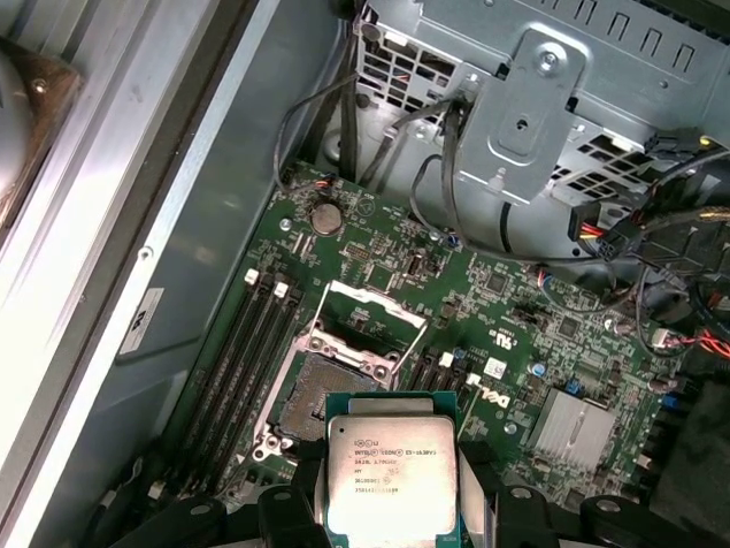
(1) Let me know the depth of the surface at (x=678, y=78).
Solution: roughly 233mm
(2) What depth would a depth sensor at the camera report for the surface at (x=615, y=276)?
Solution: roughly 318mm
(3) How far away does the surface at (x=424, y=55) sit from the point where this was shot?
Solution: roughly 243mm
